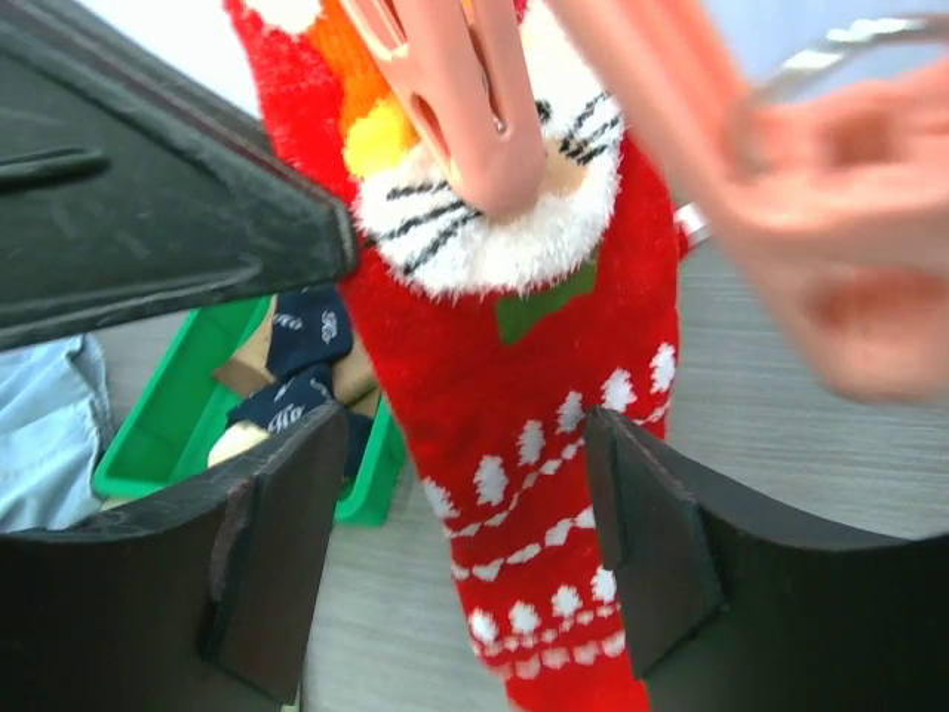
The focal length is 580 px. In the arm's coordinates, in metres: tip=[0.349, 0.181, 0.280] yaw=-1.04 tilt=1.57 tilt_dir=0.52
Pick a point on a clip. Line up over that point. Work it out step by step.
Clip: pixel (452, 66)
Going straight down, the gripper lands at: (465, 425)
Error right in the image ≈ 0.026 m, ignoring height (the point only appears left of the landing spot because of the viewpoint)
Error up in the image ≈ 0.000 m
Image right, in the arm's axes = (cos(yaw), sin(yaw)) = (cos(-1.04), sin(-1.04)) = (0.506, -0.862)
Image up, in the arm's axes = (-sin(yaw), cos(yaw)) = (0.862, 0.506)
Move = error right × image right + error up × image up = 0.026 × (0.506, -0.862) + 0.000 × (0.862, 0.506) = (0.013, -0.022) m
Goal = tip + move = (0.349, 0.181) + (0.013, -0.022) = (0.362, 0.159) m
Distance to move = √(0.013² + (-0.022)²) = 0.026 m
Lined up to begin with (within 0.02 m)? 0.026 ≥ 0.02, so no
